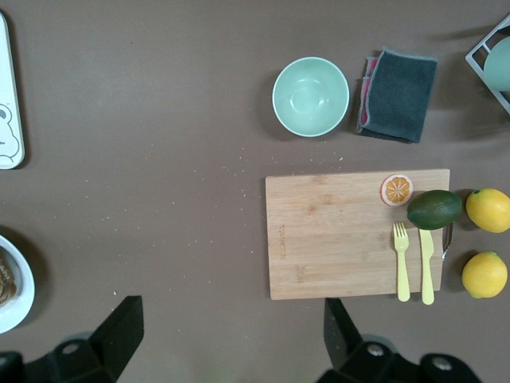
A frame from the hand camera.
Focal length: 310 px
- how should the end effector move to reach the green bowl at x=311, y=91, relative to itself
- right 104 mm, up 186 mm and forward 371 mm
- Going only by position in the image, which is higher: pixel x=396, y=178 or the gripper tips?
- pixel x=396, y=178
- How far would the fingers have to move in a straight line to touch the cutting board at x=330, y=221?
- 422 mm
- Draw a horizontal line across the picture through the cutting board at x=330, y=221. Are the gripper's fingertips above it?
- no
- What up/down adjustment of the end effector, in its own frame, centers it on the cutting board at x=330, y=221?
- down 38 mm
